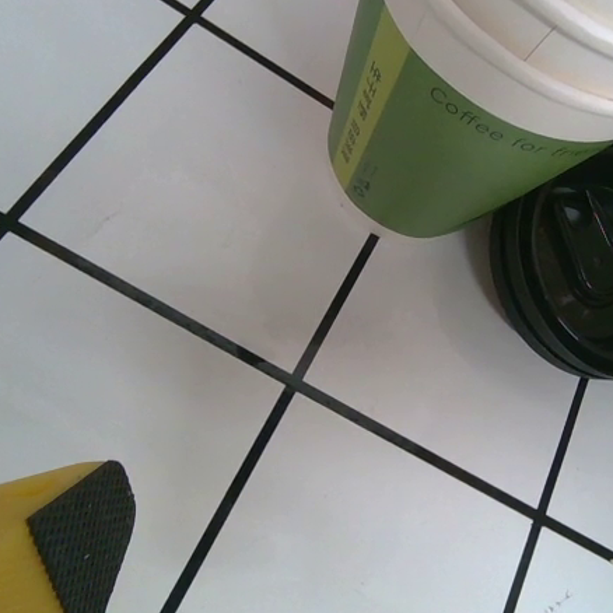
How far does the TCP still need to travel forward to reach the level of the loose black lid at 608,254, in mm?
approx. 128 mm
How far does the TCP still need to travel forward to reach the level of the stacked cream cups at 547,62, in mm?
approx. 37 mm
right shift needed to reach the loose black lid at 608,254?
yes
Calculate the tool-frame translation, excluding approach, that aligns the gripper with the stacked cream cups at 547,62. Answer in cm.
2.6 cm right; 6.5 cm up
